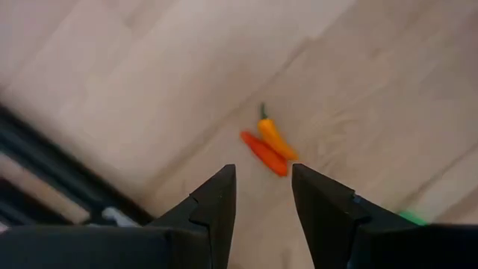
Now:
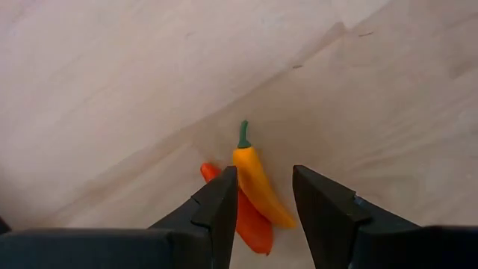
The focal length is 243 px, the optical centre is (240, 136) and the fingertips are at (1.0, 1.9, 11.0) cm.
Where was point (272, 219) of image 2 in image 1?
[285, 156]
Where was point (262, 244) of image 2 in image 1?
[280, 170]
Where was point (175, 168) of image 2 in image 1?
[224, 138]
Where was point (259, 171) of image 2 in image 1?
[275, 132]
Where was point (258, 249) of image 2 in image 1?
[279, 174]
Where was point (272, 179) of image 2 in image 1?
[283, 134]
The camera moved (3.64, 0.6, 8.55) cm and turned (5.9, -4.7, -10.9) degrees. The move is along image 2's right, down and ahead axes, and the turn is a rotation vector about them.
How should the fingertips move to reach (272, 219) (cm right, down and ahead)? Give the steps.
Match in image 1: (285, 156)
Lens distortion: small
Corrected for the turn = (285, 156) rotated by (-5.9, 4.7, 10.9) degrees = (300, 192)
Shift in x = 300 − 272 = 28 px
Pixels from centre = 300 − 240 = 60 px
Depth = (focal length × move right − pixels from centre × move ahead) ÷ shift = (243 × 3.64 − 60 × 8.55) ÷ 28 = (884.52 − 513) ÷ 28 = 371.52 ÷ 28 = 13.3 cm
Right of the camera = (x − centre x) × depth ÷ focal length = (272 − 240) × 13.3 ÷ 243 = 1.8 cm
Down from the camera = (y − centre y) × depth ÷ focal length = (219 − 136) × 13.3 ÷ 243 = 4.5 cm
From the fingertips = (right, down, depth) − fingertips = (1.8, 4.5, 13.3) − (1.0, 1.9, 11.0) = (0.8, 2.6, 2.3) cm
Would the fingertips close on that exact spot? no
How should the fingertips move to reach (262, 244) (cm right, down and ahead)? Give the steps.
Match in image 1: (280, 170)
Lens distortion: small
Corrected for the turn = (280, 170) rotated by (-5.9, 4.7, 10.9) degrees = (292, 206)
Shift in y = 206 − 244 = -38 px
Pixels from centre = 206 − 136 = 70 px
Depth = (focal length × move down − pixels from centre × move ahead) ÷ shift = (243 × 0.6 − 70 × 8.55) ÷ (-38) = (145.8 − 598.5) ÷ (-38) = -452.7 ÷ (-38) = 11.9 cm
Right of the camera = (x − centre x) × depth ÷ focal length = (262 − 240) × 11.9 ÷ 243 = 1.1 cm
Down from the camera = (y − centre y) × depth ÷ focal length = (244 − 136) × 11.9 ÷ 243 = 5.3 cm
From the fingertips = (right, down, depth) − fingertips = (1.1, 5.3, 11.9) − (1.0, 1.9, 11.0) = (0.1, 3.4, 0.9) cm
Would the fingertips close on that exact spot? no
